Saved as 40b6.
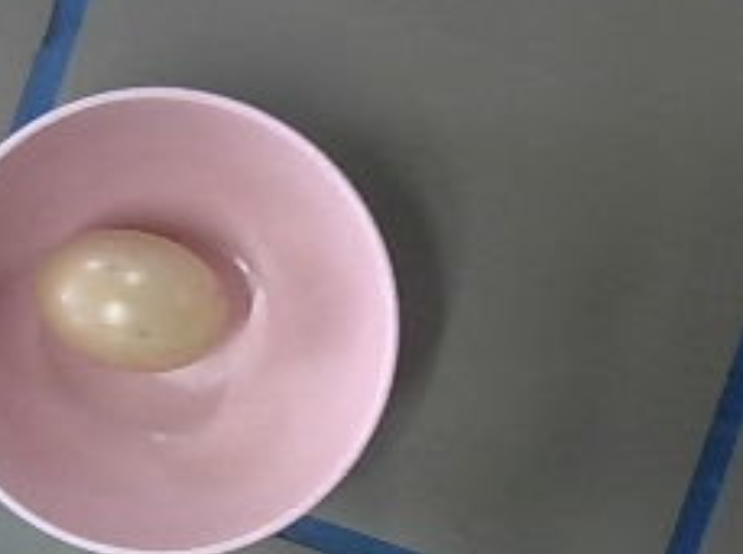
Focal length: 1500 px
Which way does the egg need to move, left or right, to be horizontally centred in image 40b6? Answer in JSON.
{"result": "right"}
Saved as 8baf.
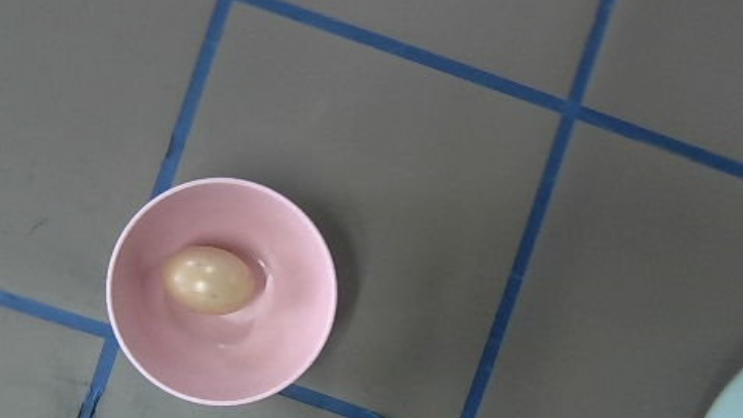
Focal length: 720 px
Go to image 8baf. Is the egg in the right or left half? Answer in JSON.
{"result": "left"}
